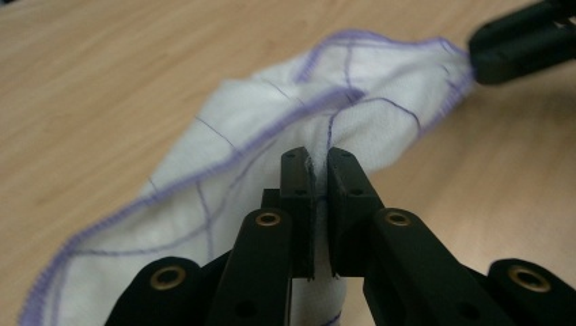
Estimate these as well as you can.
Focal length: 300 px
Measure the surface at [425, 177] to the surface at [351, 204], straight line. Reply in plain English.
~139 millimetres

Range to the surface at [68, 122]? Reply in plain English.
Around 222 millimetres.

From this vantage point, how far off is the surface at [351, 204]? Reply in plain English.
Depth: 76 millimetres.

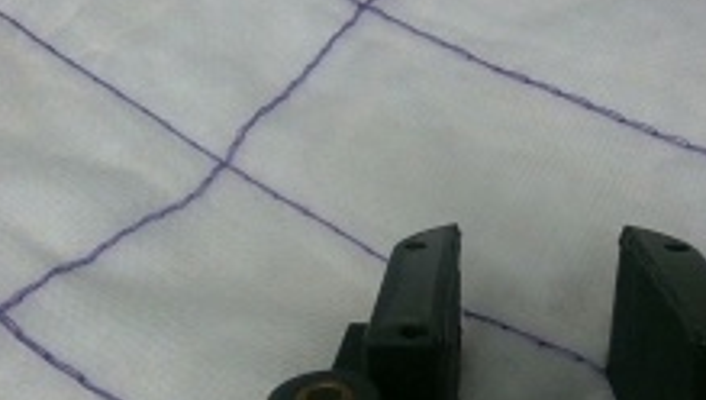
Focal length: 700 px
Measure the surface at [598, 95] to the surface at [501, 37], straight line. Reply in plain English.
~25 millimetres

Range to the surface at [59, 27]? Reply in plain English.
Around 170 millimetres.

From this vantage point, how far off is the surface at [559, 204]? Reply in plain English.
Depth: 123 millimetres.

